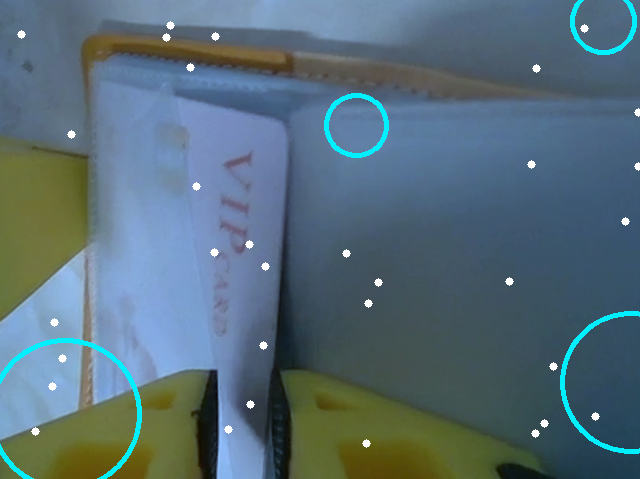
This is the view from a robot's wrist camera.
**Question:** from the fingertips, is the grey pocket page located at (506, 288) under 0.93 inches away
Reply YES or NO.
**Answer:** NO

